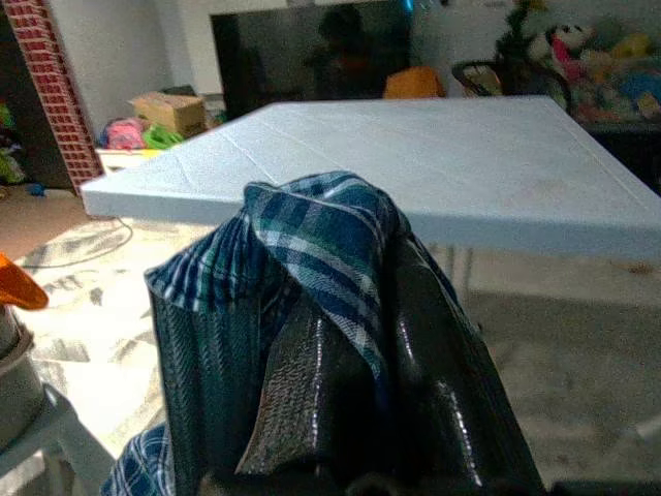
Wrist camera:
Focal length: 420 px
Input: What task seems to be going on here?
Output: A gripper seems to be holding up a piece of fabric, perhaps to fold it or lay it out.
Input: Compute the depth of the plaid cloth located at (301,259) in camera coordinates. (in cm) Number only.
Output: 7.3
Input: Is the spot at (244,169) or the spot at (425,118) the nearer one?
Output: spot at (244,169)
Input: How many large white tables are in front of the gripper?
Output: Just one
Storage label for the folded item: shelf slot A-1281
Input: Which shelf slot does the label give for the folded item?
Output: A-1281
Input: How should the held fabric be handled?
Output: Grip it firmly and keep it off the floor
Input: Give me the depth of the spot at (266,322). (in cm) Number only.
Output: 9.1
